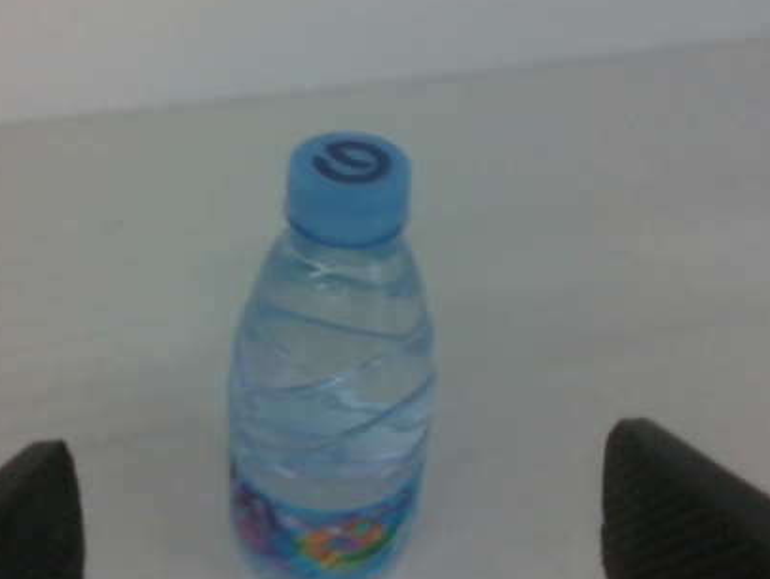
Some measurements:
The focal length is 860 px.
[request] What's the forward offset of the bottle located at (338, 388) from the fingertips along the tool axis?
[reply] 10.2 cm
